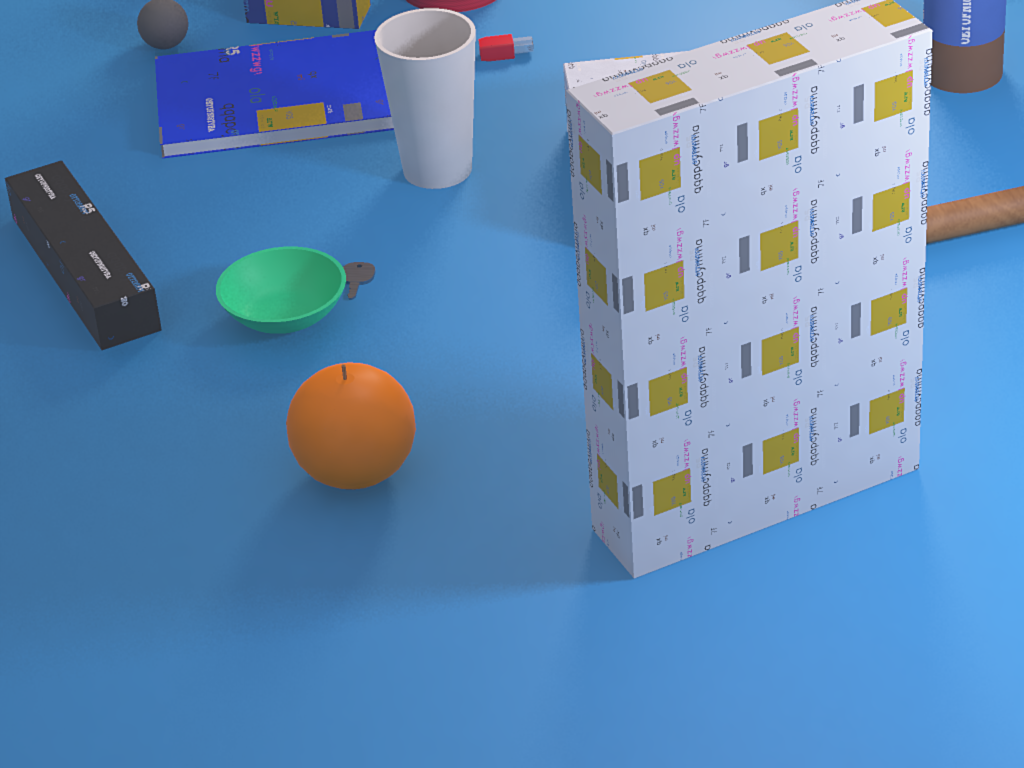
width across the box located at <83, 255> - 0.2 ft
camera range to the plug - 7.1 ft
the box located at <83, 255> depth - 6.3 ft
